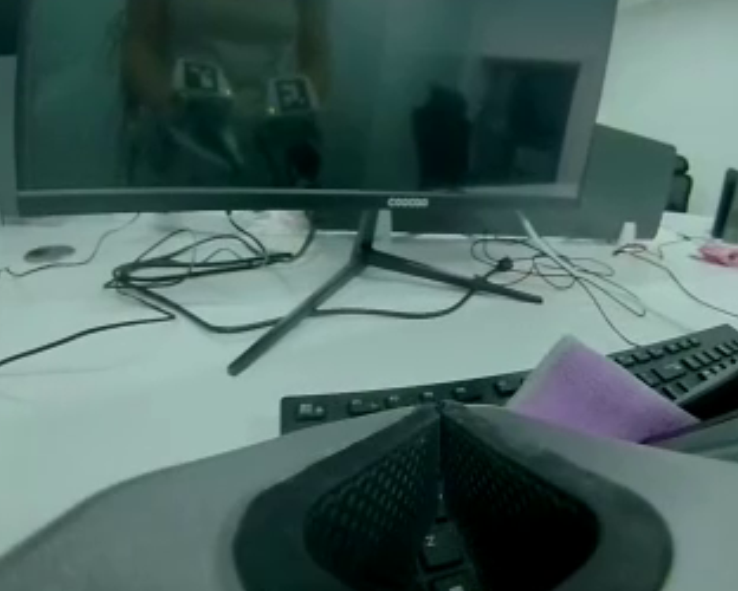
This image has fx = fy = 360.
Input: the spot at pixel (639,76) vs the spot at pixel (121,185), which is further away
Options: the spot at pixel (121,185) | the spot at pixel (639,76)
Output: the spot at pixel (639,76)
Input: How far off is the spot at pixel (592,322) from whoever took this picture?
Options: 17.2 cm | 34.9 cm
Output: 34.9 cm
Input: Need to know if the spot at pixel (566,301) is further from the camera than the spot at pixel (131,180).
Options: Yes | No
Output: Yes
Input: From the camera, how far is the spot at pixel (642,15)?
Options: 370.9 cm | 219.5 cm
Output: 219.5 cm
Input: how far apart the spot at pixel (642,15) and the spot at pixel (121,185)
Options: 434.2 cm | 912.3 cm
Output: 434.2 cm
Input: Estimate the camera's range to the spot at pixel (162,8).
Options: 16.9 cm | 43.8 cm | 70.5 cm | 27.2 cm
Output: 16.9 cm
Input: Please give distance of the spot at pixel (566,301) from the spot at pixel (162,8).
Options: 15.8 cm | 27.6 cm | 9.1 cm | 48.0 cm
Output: 48.0 cm
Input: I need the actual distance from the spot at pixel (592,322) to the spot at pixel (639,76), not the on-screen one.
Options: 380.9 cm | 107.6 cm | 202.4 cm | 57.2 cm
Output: 380.9 cm
